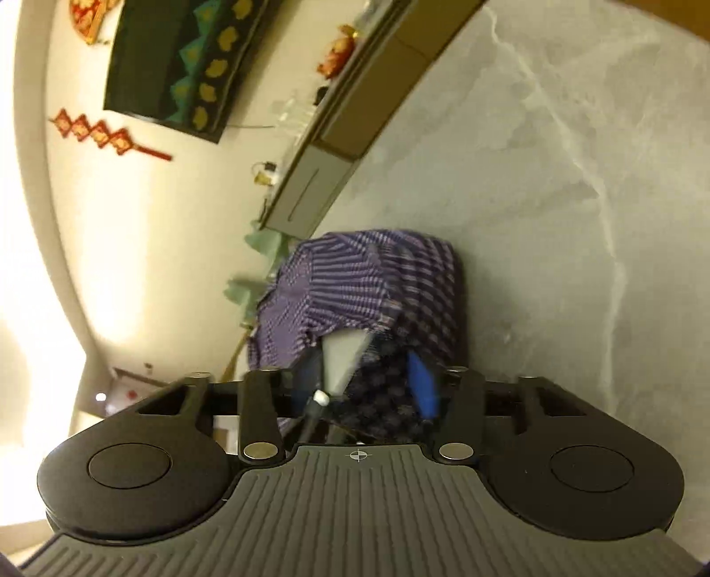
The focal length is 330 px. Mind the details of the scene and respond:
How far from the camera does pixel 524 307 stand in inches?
6.97

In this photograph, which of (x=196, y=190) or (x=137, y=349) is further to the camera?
(x=137, y=349)

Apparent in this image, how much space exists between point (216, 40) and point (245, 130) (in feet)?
1.865

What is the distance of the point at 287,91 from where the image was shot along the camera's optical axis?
1.369 metres

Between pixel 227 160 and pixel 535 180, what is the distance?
1.881m

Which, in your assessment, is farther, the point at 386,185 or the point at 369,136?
the point at 369,136

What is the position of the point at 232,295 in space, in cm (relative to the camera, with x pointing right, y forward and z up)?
(-110.2, 266.0, 1.4)

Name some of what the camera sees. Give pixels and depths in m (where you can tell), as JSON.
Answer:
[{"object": "purple checked cloth", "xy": [364, 284]}, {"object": "red hanging decoration", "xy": [106, 132], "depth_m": 1.363}, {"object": "long low cabinet", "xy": [337, 137], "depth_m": 1.262}]

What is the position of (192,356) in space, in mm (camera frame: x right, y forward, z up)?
(-2168, 3770, -761)

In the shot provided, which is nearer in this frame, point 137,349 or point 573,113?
point 573,113

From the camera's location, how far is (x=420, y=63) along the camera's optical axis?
993mm

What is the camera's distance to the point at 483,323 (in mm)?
202

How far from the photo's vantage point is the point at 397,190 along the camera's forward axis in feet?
1.183

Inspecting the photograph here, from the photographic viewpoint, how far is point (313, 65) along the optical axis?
4.140 ft

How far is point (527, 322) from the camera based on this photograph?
0.172 m

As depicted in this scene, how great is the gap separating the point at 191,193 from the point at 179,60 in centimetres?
92.6

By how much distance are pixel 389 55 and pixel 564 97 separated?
1.090m

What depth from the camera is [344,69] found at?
1.045 metres
